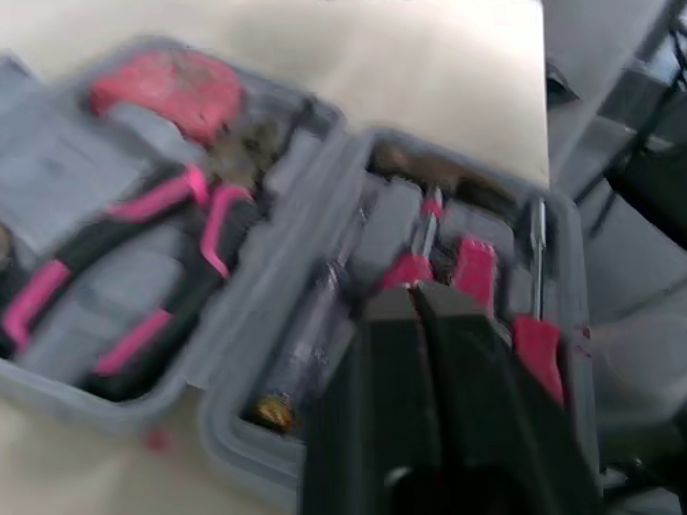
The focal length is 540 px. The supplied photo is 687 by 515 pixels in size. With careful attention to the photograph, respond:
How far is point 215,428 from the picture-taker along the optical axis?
13.6cm

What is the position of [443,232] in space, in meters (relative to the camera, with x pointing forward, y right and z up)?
(0.228, 0.043, 0.011)

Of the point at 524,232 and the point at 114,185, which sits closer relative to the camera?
the point at 114,185

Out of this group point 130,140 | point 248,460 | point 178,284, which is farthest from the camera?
point 130,140

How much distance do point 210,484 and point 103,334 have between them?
1.96 inches

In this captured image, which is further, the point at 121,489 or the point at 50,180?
the point at 50,180

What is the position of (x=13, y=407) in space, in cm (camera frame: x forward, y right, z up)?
(14.1, -8.5, -3.8)

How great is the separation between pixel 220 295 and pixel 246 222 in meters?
0.036

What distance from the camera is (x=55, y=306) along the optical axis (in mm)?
150

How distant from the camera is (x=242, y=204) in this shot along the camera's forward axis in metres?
0.200

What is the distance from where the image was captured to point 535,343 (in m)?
0.192

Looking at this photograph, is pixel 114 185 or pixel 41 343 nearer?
pixel 41 343

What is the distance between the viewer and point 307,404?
15.8cm

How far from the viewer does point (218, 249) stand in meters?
0.182

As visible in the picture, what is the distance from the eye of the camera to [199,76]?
9.79 inches

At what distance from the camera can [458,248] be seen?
0.222 metres

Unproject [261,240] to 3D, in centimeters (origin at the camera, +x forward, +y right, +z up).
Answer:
(18.7, -2.8, 0.6)

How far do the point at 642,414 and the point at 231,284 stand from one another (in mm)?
315

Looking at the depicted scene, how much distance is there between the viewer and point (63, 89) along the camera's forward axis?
217mm

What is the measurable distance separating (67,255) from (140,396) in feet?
0.158

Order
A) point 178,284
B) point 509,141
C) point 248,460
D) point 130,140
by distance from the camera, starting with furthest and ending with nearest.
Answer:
1. point 509,141
2. point 130,140
3. point 178,284
4. point 248,460

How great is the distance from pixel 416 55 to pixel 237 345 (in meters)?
0.310

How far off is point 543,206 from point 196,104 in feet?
0.559
